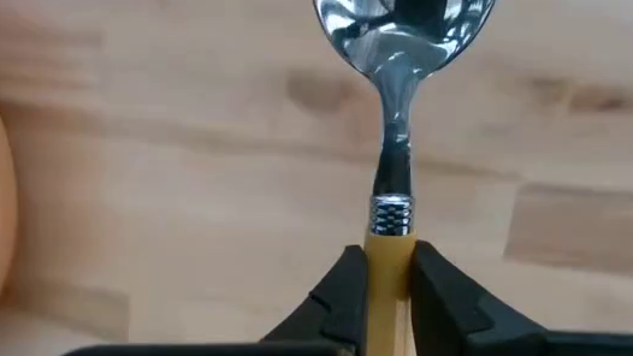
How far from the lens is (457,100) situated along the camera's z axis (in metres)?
0.180

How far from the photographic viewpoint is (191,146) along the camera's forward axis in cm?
20.2

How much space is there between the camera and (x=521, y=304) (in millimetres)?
188

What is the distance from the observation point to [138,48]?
0.652ft

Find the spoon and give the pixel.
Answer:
[400, 49]

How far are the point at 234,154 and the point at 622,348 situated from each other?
183 mm

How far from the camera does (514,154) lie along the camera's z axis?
179mm

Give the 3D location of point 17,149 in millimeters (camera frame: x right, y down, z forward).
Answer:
(-157, -15, 217)

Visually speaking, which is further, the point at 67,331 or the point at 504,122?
the point at 67,331

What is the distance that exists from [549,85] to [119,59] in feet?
0.675

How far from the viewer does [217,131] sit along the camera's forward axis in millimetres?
199

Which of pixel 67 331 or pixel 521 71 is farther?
pixel 67 331

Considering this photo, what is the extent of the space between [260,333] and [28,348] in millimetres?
142

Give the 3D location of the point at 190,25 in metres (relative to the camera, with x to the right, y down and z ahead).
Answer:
(-0.059, -0.072, 0.193)

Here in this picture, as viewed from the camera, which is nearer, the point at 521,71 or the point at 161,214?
the point at 521,71

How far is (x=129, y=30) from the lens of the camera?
19.8 centimetres

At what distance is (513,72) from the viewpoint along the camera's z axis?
17.4 cm

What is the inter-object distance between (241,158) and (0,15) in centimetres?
13.7
